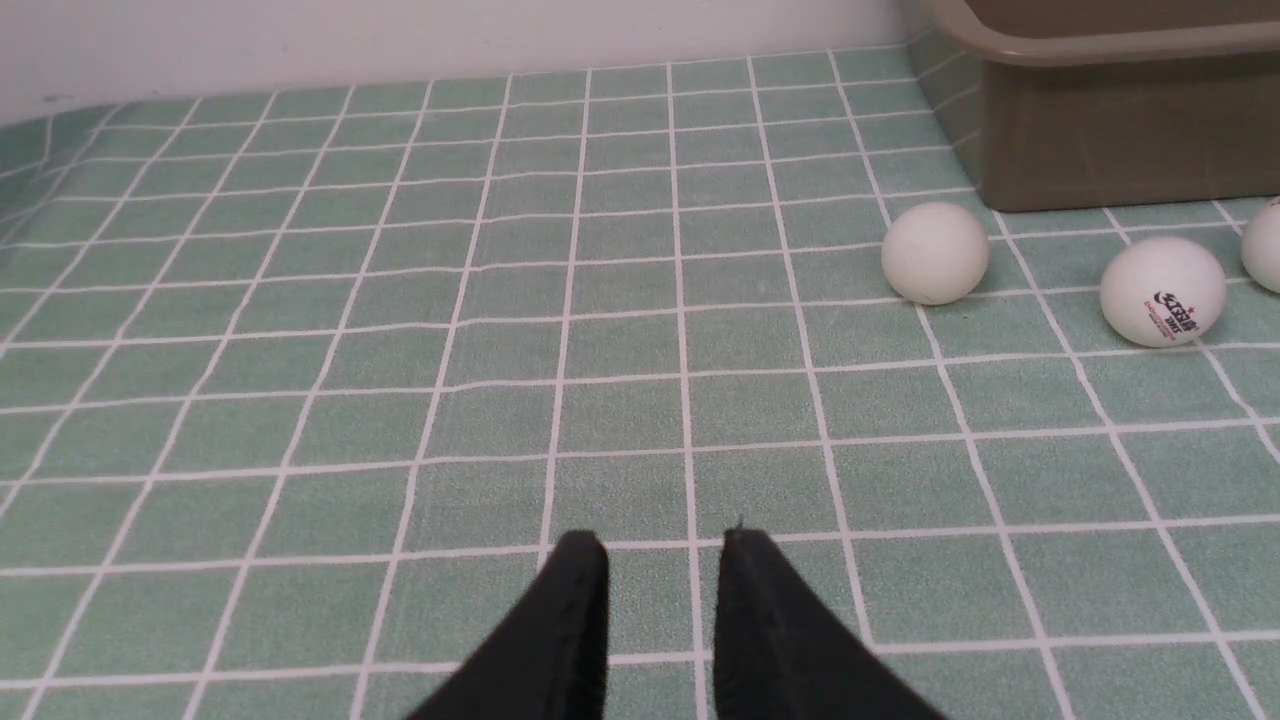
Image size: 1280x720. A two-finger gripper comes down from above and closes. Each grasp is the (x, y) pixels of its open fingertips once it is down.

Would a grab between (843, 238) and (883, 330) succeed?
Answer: No

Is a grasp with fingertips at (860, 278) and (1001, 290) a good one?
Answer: Yes

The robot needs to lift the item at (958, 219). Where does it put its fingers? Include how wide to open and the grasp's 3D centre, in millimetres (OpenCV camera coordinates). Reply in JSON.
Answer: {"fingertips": [[855, 237], [1021, 318]], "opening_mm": 79, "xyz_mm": [117, -39, 367]}

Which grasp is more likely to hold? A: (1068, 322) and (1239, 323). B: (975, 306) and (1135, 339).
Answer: A

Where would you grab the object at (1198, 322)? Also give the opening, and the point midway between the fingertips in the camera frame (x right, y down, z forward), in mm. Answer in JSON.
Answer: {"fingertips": [[1063, 296], [1243, 347]], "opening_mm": 62, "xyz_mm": [188, -19, 337]}

